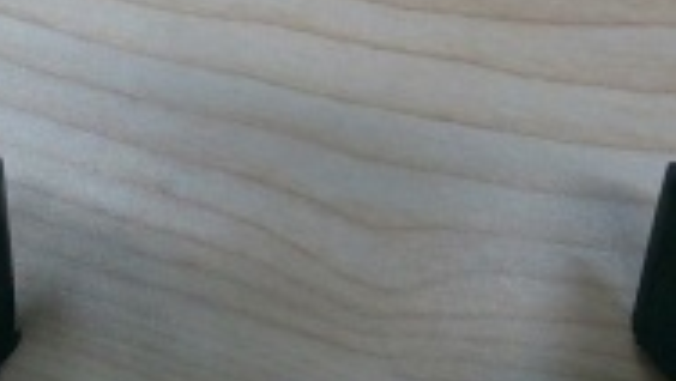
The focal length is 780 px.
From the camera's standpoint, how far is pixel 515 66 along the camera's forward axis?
4.82 inches

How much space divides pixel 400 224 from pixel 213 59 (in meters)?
0.04

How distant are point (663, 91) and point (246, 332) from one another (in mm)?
72

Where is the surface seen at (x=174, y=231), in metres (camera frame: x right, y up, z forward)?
(-0.023, -0.006, 0.105)

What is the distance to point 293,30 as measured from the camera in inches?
4.80

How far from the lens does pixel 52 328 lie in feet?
0.32

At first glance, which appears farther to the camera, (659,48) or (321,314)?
(659,48)

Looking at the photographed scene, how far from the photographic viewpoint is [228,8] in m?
0.12

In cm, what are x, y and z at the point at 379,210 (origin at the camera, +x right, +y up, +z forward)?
(0.5, -0.3, 11.0)

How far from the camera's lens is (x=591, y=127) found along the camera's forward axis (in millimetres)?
119

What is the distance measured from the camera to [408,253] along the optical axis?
0.352 feet

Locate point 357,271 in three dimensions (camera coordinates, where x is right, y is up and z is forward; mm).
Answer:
(2, -11, 105)

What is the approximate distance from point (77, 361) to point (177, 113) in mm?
38

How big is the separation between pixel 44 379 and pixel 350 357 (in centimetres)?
3.9

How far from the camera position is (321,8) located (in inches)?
4.89

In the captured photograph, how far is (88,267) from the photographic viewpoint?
102mm

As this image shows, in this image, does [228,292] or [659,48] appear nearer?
[228,292]

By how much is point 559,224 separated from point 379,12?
0.140 feet

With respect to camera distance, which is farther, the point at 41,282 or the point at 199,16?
the point at 199,16

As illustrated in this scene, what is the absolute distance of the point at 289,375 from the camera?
98mm
